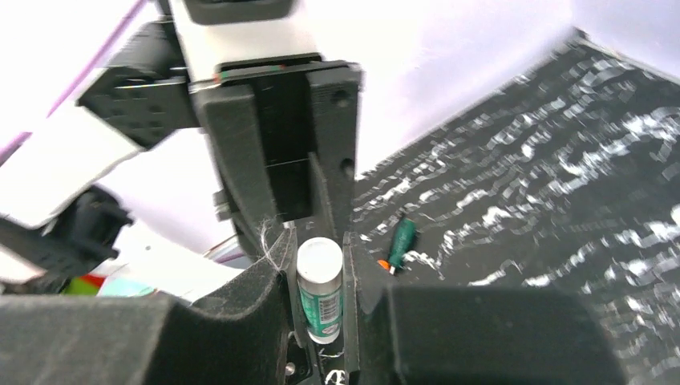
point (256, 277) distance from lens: 3.6 inches
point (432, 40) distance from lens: 26.3 inches
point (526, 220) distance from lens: 20.7 inches
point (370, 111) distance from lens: 28.8 inches
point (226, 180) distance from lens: 6.1 inches
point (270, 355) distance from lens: 2.9 inches
